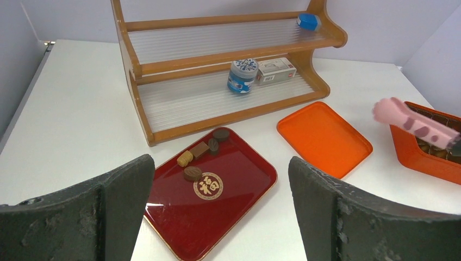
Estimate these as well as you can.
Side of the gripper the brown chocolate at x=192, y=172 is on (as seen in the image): left
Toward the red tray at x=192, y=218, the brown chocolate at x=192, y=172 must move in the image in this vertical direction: down.
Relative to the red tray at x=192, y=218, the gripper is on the right.
